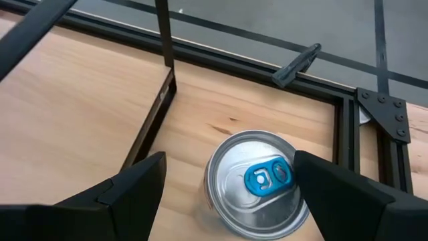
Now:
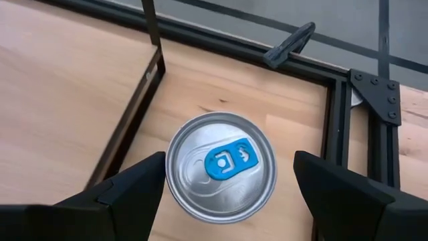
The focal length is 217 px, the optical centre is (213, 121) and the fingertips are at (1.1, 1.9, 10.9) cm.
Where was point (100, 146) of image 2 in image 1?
[117, 166]
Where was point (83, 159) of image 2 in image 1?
[99, 178]
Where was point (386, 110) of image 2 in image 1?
[395, 127]
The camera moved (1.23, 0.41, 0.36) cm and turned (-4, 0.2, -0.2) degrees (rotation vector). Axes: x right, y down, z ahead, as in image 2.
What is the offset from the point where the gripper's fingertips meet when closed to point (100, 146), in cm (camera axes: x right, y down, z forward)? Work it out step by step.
In image 1: (117, 166)
Lens distortion: small
Corrected for the turn = (117, 166) rotated by (4, -0.2, 0.2) degrees = (117, 150)
Disparity in x = 117 - 100 = 17 px
Pixels from centre = 117 - 213 = -96 px
Depth = (focal length · move right - pixels from centre · move ahead) / disparity = (217 · 1.23 - (-96) · 0.36) / 17 = (266.91 - (-34.56)) / 17 = 301.47 / 17 = 17.7 cm
Right of the camera = (x - centre x) · depth / focal length = (100 - 213) · 17.7 / 217 = -9.2 cm
Down from the camera = (y - centre y) · depth / focal length = (146 - 121) · 17.7 / 217 = 2.0 cm
Offset = (right, down, depth) - fingertips = (-9.2, 2.0, 17.7) - (1.1, 1.9, 10.9) = (-10.3, 0.1, 6.8) cm
Would closing now pinch that exact spot? no
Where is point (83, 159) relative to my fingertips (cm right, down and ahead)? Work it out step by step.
In image 1: (99, 178)
Lens distortion: small
Corrected for the turn = (99, 178) rotated by (4, -0.2, 0.2) degrees = (100, 162)
Disparity in x = 100 - 83 = 17 px
Pixels from centre = 100 - 213 = -113 px
Depth = (focal length · move right - pixels from centre · move ahead) / disparity = (217 · 1.23 - (-113) · 0.36) / 17 = (266.91 - (-40.68)) / 17 = 307.59 / 17 = 18.1 cm
Right of the camera = (x - centre x) · depth / focal length = (83 - 213) · 18.1 / 217 = -10.8 cm
Down from the camera = (y - centre y) · depth / focal length = (159 - 121) · 18.1 / 217 = 3.2 cm
Offset = (right, down, depth) - fingertips = (-10.8, 3.2, 18.1) - (1.1, 1.9, 10.9) = (-11.9, 1.3, 7.2) cm
Would closing now pinch that exact spot? no
